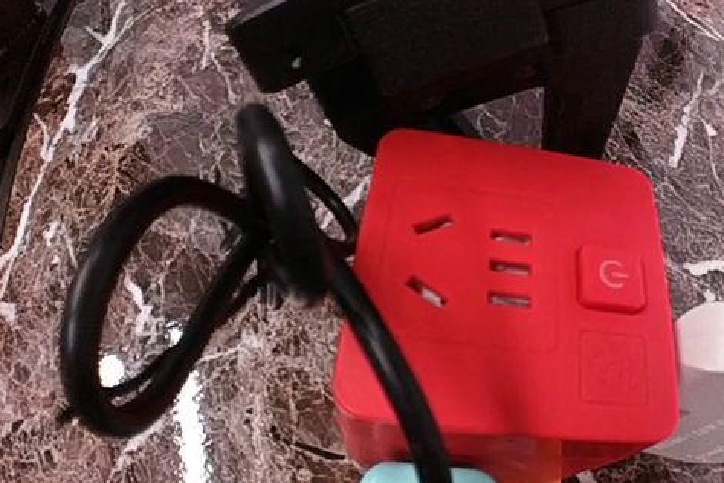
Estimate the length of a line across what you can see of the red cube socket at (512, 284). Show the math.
Real size ≈ 6.5 cm
Endpoints: (495, 144), (537, 481)
Size in the image = √((537 - 495)² + (481 - 144)²) = 340 px
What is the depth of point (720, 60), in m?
0.269
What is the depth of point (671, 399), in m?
0.079
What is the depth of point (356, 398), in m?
0.076
